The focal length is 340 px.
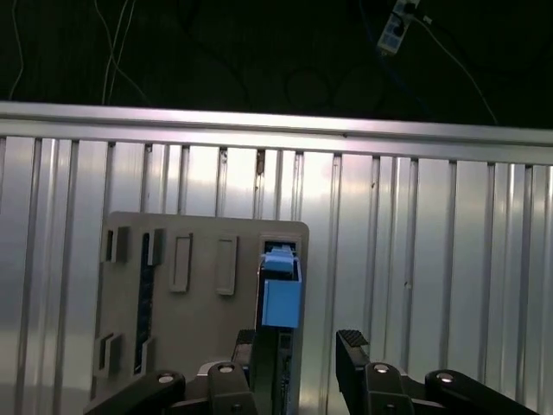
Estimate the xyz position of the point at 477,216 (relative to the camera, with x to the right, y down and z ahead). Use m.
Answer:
(0.209, 0.004, 0.351)

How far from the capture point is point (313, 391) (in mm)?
347

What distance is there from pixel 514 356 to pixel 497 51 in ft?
3.958

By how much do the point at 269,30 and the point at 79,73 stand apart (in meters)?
0.700

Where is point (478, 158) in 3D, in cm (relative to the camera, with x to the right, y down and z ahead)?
(21.0, -5.6, 35.0)

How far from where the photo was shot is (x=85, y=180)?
1.184 ft

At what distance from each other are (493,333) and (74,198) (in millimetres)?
459

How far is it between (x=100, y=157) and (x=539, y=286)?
1.561 ft

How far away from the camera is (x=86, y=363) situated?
354 mm

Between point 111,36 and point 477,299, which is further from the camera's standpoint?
point 111,36

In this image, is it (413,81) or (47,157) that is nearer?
(47,157)

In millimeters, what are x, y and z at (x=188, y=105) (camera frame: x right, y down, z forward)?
(-300, -371, 1189)

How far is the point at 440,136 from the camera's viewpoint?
0.351 meters

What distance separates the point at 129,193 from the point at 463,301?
364mm

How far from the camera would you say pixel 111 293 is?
348 mm

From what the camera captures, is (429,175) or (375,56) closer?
(429,175)

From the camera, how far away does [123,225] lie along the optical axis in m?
0.348

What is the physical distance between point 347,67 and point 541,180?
946 mm

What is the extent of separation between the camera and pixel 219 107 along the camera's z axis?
1183 millimetres

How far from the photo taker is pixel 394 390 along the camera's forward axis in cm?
11.0

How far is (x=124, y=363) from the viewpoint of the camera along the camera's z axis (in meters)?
0.342
